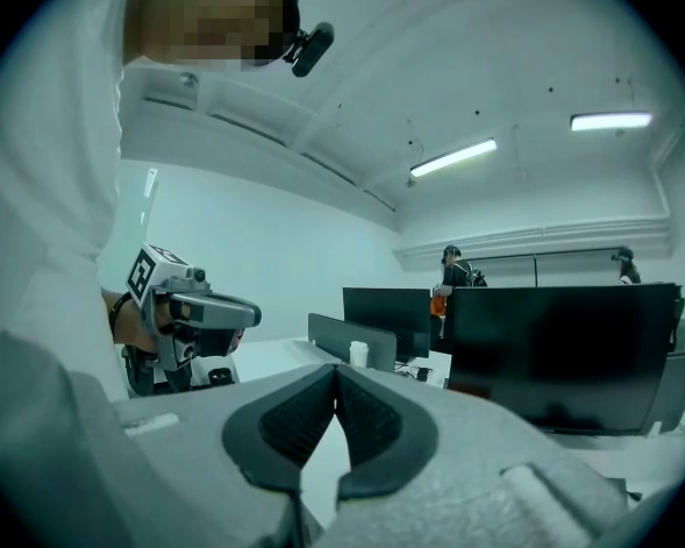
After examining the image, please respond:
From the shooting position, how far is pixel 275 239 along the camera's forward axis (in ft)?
7.00

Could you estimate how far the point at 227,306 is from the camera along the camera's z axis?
0.17 meters

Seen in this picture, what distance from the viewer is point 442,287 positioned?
6.291ft

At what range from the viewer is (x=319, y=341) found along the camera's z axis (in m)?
1.25

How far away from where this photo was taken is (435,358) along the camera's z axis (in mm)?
1043

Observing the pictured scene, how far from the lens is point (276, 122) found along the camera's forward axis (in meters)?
2.08

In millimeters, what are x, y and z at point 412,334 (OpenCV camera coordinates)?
(384, 332, 899)

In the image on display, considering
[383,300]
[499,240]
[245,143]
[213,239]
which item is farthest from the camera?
[499,240]

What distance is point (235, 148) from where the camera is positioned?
73.47 inches

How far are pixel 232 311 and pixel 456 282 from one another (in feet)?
7.16

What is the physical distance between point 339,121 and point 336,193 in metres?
1.20

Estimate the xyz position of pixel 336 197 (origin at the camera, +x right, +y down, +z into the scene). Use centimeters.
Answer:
(-10.0, -137.4, 297.6)

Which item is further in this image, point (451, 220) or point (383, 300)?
point (451, 220)

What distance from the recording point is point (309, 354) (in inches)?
42.75

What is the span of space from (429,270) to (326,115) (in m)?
3.48

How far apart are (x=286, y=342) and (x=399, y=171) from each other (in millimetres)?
3195

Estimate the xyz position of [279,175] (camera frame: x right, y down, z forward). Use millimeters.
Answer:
(-915, -1458, 2283)

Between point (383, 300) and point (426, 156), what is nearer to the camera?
point (383, 300)

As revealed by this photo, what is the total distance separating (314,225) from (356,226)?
91.9cm

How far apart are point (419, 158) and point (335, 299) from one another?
276.6 cm

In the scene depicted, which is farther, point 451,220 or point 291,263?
point 451,220

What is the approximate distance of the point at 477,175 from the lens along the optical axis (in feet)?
8.63

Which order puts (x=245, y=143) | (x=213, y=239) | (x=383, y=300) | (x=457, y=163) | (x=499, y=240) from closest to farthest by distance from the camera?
(x=383, y=300), (x=213, y=239), (x=245, y=143), (x=499, y=240), (x=457, y=163)
